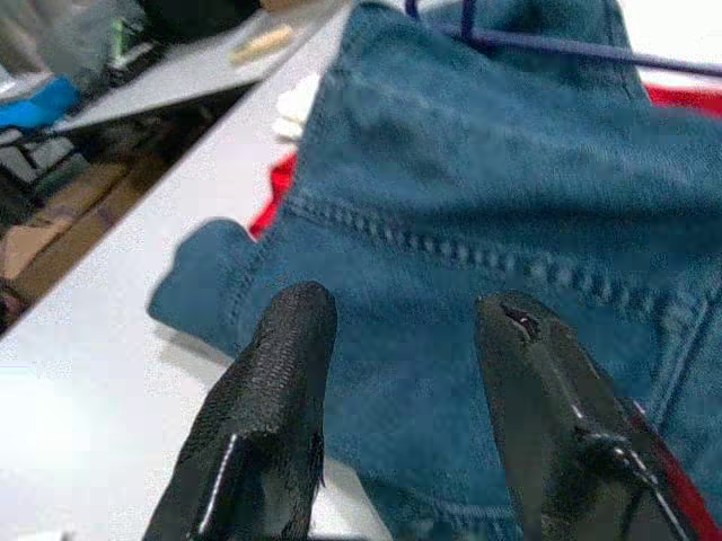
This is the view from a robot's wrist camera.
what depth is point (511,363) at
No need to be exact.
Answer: About 0.08 meters
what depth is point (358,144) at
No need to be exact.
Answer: About 0.22 meters
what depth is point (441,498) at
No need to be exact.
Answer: About 0.16 meters
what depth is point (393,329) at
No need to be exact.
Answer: About 0.19 meters
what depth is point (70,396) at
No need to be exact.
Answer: About 0.34 meters
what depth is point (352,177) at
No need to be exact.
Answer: About 0.21 meters
